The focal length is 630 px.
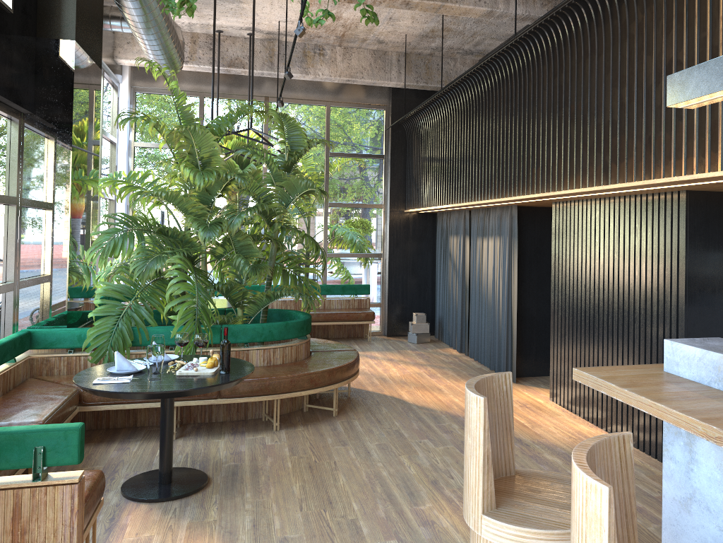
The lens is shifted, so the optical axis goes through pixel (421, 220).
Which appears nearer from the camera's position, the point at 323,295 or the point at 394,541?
the point at 394,541

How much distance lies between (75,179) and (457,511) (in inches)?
165

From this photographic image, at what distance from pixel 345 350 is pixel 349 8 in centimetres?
416

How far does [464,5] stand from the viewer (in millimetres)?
6313

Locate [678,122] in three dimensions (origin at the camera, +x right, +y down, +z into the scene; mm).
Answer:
(1583, -606, 3855)

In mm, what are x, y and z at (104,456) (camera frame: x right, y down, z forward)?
(-2333, 1733, 4628)

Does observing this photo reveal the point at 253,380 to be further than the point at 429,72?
No

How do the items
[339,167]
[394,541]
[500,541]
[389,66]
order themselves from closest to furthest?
[500,541] < [394,541] < [389,66] < [339,167]

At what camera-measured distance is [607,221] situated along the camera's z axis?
5.47m

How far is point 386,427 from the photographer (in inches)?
214

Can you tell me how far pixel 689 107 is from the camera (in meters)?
3.01

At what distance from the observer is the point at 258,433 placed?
5224 mm

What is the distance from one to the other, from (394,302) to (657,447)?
590 cm

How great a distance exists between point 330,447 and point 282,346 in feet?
3.93

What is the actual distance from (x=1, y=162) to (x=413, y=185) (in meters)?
5.84

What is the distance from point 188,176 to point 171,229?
54 centimetres

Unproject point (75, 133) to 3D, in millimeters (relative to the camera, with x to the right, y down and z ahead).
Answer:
(-2995, -762, 5433)

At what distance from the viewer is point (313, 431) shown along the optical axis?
5.28m

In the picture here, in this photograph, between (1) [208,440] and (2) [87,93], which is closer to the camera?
(1) [208,440]

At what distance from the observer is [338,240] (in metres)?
10.2

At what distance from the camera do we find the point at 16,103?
485 cm

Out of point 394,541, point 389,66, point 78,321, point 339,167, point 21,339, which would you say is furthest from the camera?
point 339,167

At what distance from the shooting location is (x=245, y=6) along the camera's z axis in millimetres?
7752
